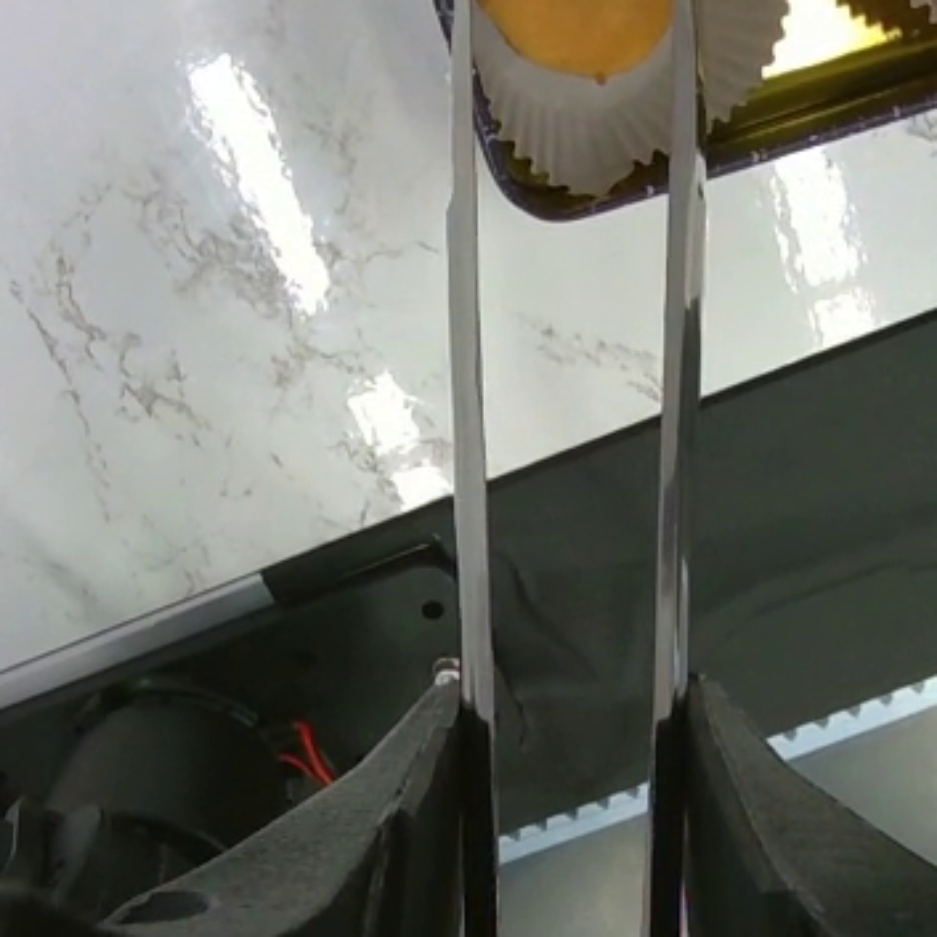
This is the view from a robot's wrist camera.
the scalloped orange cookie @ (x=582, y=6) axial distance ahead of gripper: 5.3 inches
